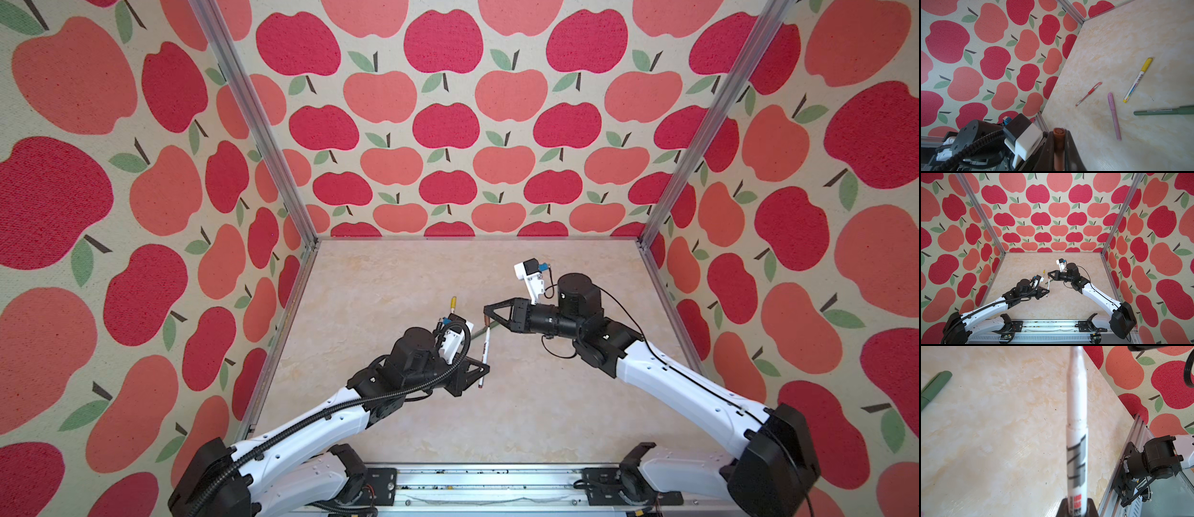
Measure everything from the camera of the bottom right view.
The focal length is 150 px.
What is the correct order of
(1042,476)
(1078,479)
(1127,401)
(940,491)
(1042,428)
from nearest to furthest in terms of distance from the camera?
1. (1078,479)
2. (940,491)
3. (1042,476)
4. (1042,428)
5. (1127,401)

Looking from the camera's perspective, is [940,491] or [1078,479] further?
[940,491]

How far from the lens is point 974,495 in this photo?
22.9cm

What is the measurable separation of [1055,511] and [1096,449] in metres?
0.186

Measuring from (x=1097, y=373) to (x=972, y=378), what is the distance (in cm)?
45.0

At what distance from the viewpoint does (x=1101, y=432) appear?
43.7cm

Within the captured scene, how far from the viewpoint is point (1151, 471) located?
34.3 centimetres

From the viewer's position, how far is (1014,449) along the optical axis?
0.923ft

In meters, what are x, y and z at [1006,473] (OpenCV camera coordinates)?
(-0.082, 0.064, 0.260)

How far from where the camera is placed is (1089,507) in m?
0.083

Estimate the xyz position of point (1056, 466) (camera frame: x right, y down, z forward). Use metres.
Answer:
(0.000, 0.067, 0.312)

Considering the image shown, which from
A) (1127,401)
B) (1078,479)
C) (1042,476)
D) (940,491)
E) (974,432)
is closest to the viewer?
(1078,479)

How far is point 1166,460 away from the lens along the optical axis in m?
0.316

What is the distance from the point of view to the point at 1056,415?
1.198ft

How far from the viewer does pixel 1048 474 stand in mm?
297

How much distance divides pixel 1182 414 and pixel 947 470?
0.735 m

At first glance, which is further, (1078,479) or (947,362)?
(947,362)

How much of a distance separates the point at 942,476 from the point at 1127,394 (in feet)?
2.164

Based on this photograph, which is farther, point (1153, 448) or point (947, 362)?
point (1153, 448)

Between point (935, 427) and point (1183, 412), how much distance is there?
29.40 inches

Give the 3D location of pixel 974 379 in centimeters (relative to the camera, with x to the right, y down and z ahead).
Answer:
(-15.2, -9.1, 29.2)

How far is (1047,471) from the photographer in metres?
0.298

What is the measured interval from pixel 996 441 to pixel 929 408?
0.330ft
